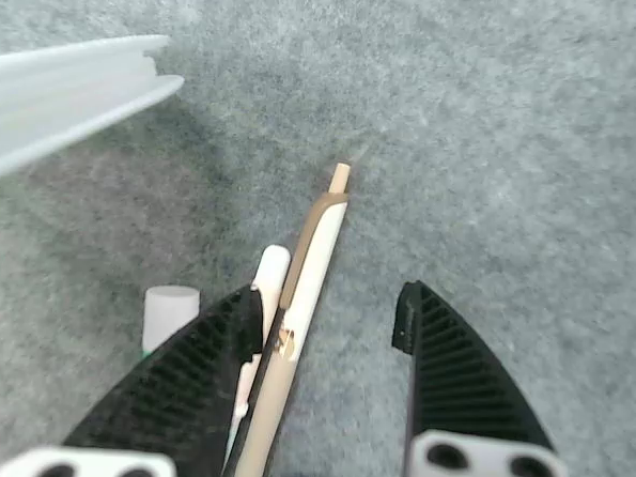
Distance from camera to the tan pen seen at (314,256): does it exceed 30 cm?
No.
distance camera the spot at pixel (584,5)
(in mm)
184 mm.
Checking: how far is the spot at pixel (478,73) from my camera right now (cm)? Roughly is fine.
19 cm.
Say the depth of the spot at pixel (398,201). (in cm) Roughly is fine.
19 cm.
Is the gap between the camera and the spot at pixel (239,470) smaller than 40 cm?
Yes.
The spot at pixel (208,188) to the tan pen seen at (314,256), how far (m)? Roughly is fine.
0.05 m.
